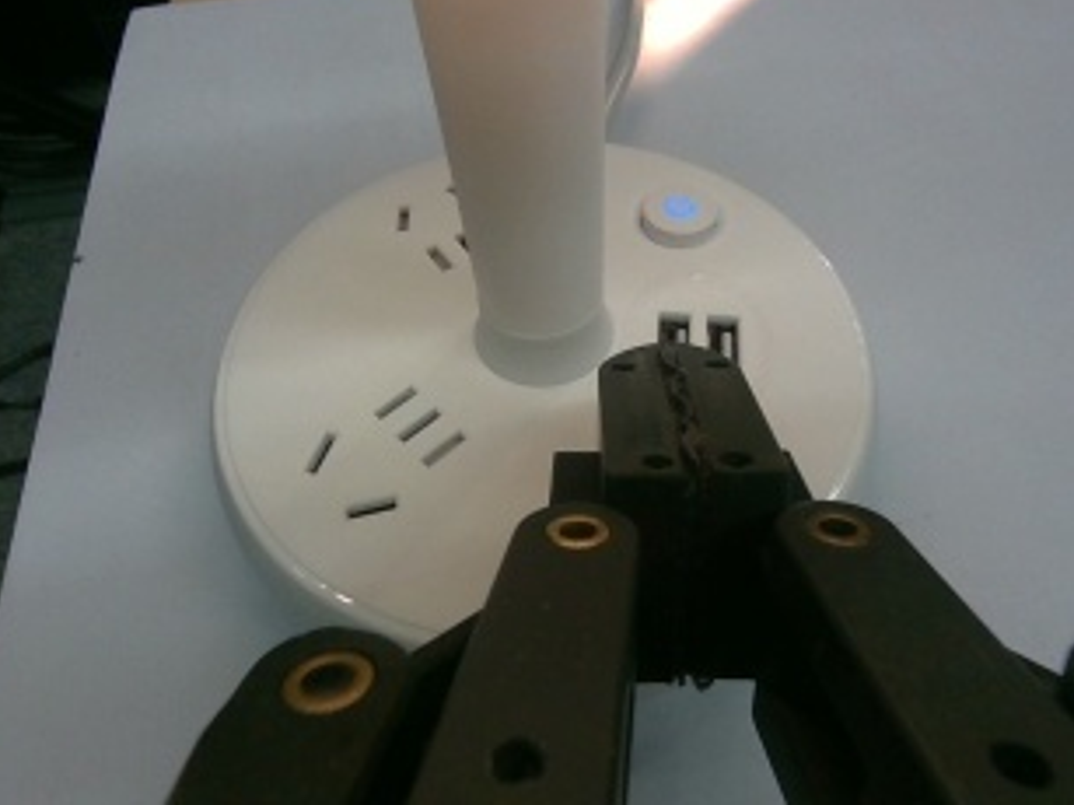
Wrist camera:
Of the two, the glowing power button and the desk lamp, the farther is the glowing power button.
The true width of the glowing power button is 1.5 centimeters.
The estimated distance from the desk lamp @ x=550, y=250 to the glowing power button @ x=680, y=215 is 5.1 centimeters.
